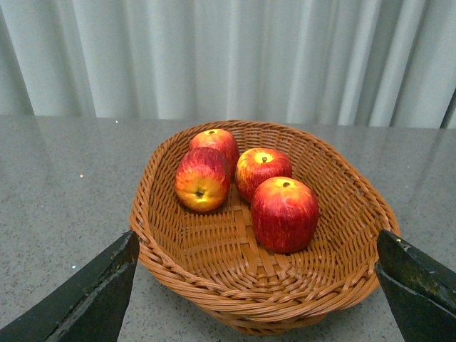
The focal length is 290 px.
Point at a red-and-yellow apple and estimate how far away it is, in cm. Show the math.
Location: (286, 214)
Opposite edges: (285, 177), (285, 252)
Size in pixels = 252 - 177 = 75 px
Physical size ~ 7.3 cm
Distance from the camera = focal length * physical size / size in pixels = 290 * 7.3 / 75 = 28.2 cm
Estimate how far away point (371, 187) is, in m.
0.291
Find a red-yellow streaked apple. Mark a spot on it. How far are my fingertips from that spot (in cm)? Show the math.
Where the fingertips would meet: pixel (252, 235), depth ~ 10.2 cm
Red-yellow streaked apple: pixel (258, 164), depth ~ 33.2 cm
Forward = object depth - fingertip depth = 33.2 - 10.2 = 23.0 cm
Right of the fingertips ~ 2.7 cm
Down from the fingertips ~ -3.4 cm
Straight-line distance = sqrt(forward**2 + right**2 + down**2) = sqrt(23.0**2 + 2.7**2 + (-3.4)**2) = 23.4 cm
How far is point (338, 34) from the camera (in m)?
0.591
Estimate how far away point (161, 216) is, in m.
0.290
